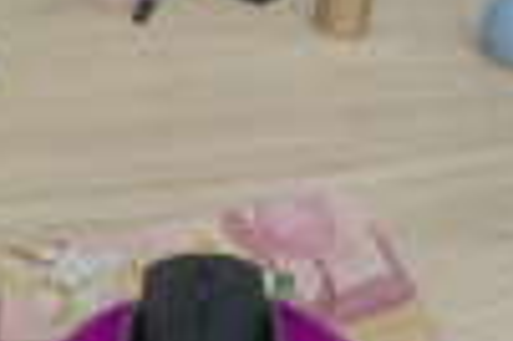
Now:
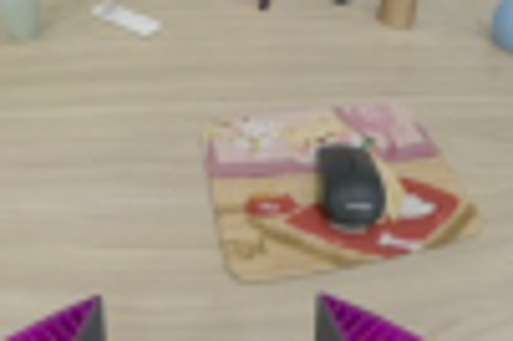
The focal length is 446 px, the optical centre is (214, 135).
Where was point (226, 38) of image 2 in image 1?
[72, 76]
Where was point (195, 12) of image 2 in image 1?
[43, 35]
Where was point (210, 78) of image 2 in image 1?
[28, 157]
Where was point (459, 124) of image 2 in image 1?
[448, 217]
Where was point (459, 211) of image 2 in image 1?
out of view
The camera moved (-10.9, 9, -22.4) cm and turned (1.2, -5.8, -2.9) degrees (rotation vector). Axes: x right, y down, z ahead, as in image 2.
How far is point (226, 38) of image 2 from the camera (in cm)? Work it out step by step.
Match in image 1: (72, 76)
Lens distortion: too large to triangulate
Depth by eye ~ 64.9 cm
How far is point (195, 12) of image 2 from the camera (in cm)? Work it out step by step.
Match in image 1: (43, 35)
Lens distortion: too large to triangulate
Depth by eye ~ 71.6 cm
